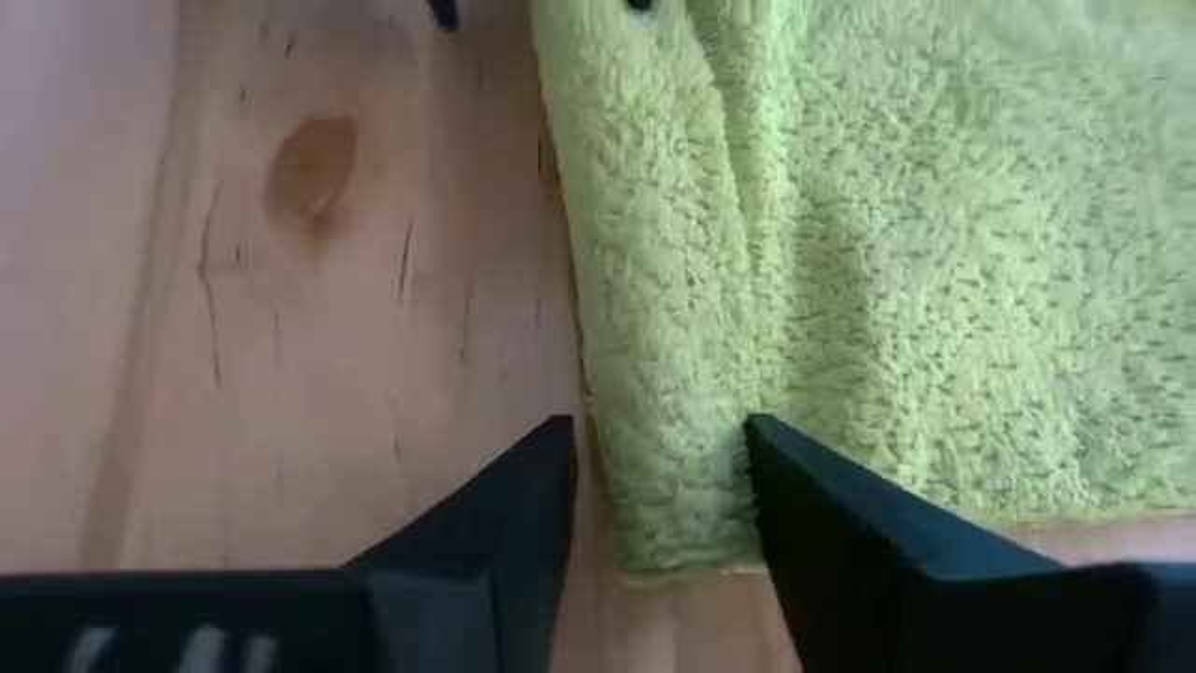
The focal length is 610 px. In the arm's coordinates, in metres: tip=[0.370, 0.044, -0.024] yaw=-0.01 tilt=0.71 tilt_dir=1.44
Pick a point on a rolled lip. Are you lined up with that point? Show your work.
Rolled lip: at (643, 374)
Spot straight below the gripper: (660, 441)
Offset right in the image ≈ -0.005 m
Offset up in the image ≈ 0.009 m
Image right, in the arm's axes = (cos(yaw), sin(yaw)) = (cos(-0.01), sin(-0.01)) = (1.000, -0.010)
Image up, in the arm's axes = (-sin(yaw), cos(yaw)) = (0.010, 1.000)
Move = offset right · image right + offset up · image up = -0.005 · (1.000, -0.010) + 0.009 · (0.010, 1.000) = (-0.005, 0.009) m
Goal = tip + move = (0.370, 0.044) + (-0.005, 0.009) = (0.365, 0.053) m
Distance to move = √((-0.005)² + 0.009²) = 0.010 m
Lined up (within 0.02 m)? 0.010 < 0.02, so yes
